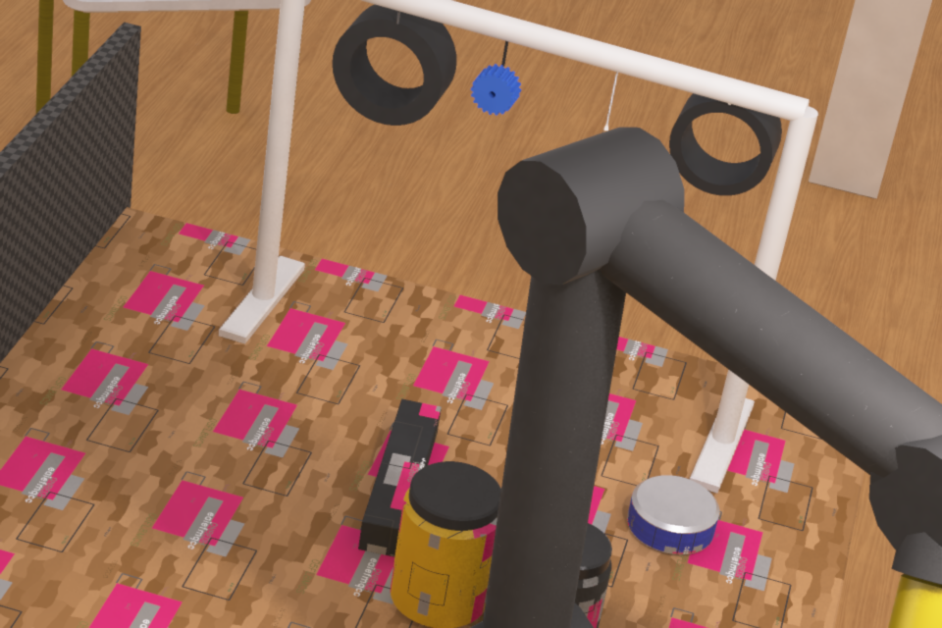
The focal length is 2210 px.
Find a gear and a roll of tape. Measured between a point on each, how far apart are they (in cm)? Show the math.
Gear: pixel (496, 89), depth ≈ 210.1 cm
Roll of tape: pixel (715, 170), depth ≈ 212.4 cm
Difference across the image ≈ 22.5 cm
Depth difference = 212.4 - 210.1 = 2.3 cm
Straight-line distance = sqrt(difference across the image^2 + depth difference^2) = sqrt(22.5^2 + 2.3^2) = 22.6 cm
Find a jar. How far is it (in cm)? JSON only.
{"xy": [445, 545], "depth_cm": 190.5}
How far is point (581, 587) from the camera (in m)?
1.879
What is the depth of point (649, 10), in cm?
509.8
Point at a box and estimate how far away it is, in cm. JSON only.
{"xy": [397, 474], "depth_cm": 208.5}
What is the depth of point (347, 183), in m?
4.276
